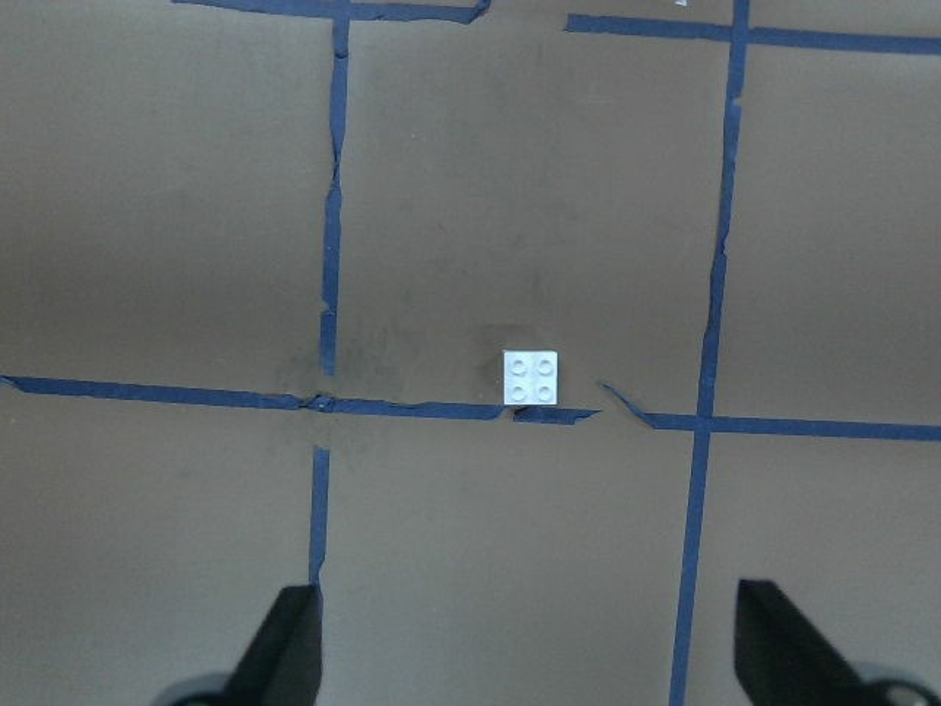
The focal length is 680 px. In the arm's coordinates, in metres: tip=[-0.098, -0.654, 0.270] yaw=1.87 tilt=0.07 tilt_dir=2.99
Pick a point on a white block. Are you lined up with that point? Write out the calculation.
White block: at (531, 371)
Where the gripper would land: (484, 428)
Gap right in the picture: about 0.028 m
Gap up in the picture: about 0.036 m
Picture right, in the arm's axes = (cos(yaw), sin(yaw)) = (cos(1.87), sin(1.87)) = (-0.295, 0.956)
Picture up, in the arm's axes = (-sin(yaw), cos(yaw)) = (-0.956, -0.295)
Move = gap right * picture right + gap up * picture up = 0.028 * (-0.295, 0.956) + 0.036 * (-0.956, -0.295) = (-0.043, 0.016) m
Target = tip + move = (-0.098, -0.654) + (-0.043, 0.016) = (-0.141, -0.638) m
Length of the move = sqrt((-0.043)^2 + 0.016^2) = 0.046 m
Lined up (within 0.02 m)? 0.046 >= 0.02, so no
